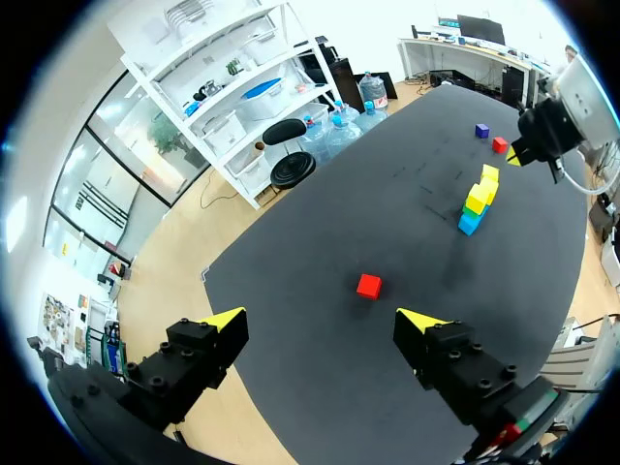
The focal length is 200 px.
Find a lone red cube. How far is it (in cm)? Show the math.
Pixel: (368, 285)
Edge pixels: (357, 283), (381, 289)
Size in the image = √((381 − 357)² + (289 − 283)²) = 25 px
Physical size ≈ 3.8 cm
Distance from the camera = focal length × physical size / size in the image = 200 × 3.8 / 25 = 30.4 cm
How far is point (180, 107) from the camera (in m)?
1.05
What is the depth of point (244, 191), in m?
1.56
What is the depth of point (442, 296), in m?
0.27
